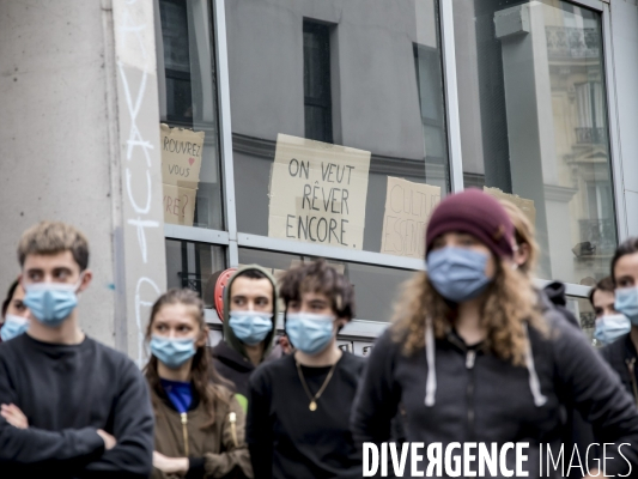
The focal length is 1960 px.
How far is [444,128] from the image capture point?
16.4m

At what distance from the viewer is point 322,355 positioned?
8017 millimetres

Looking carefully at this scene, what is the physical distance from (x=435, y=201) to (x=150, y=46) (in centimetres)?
489

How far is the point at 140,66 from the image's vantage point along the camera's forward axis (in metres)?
11.5

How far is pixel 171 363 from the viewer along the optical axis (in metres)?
8.21

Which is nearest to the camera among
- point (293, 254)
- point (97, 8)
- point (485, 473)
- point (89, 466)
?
point (485, 473)

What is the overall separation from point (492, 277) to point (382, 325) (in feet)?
29.8

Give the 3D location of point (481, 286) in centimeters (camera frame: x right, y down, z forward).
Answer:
(46, 13, 558)

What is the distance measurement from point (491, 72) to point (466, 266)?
12.0 m

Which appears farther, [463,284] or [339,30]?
[339,30]

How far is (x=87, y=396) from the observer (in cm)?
683

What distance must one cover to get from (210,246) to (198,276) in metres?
0.37

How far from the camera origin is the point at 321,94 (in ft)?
47.7

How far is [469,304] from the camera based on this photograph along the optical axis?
18.7 ft

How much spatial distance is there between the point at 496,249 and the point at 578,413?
0.89 metres

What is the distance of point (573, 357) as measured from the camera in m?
5.52

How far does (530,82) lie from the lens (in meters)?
18.1

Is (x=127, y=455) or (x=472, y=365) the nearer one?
(x=472, y=365)

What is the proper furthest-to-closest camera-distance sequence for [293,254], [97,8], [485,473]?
[293,254] → [97,8] → [485,473]

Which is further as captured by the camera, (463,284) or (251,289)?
(251,289)

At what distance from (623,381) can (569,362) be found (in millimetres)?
2361

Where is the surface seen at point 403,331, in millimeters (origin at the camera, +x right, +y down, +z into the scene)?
(249, 268, 5739)

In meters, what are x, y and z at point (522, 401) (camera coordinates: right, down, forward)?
(0.56, 0.45, 5.42)
